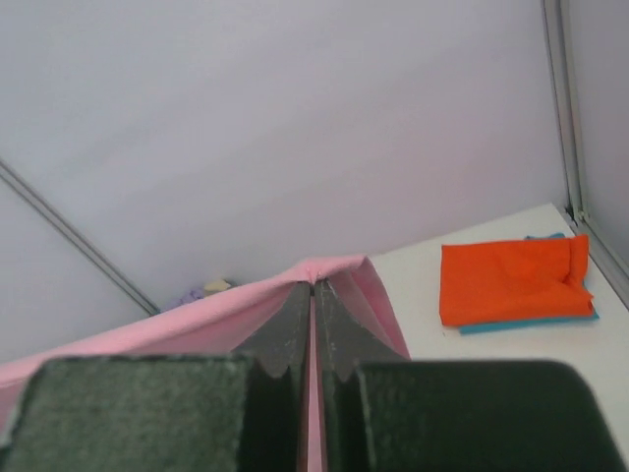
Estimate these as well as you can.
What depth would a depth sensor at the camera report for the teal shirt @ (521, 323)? 69.2 centimetres
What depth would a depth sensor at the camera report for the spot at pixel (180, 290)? 116.9 centimetres
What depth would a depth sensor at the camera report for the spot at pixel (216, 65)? 74.2 centimetres
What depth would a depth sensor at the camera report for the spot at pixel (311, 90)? 75.9 centimetres
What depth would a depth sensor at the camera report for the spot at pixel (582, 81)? 65.1 centimetres
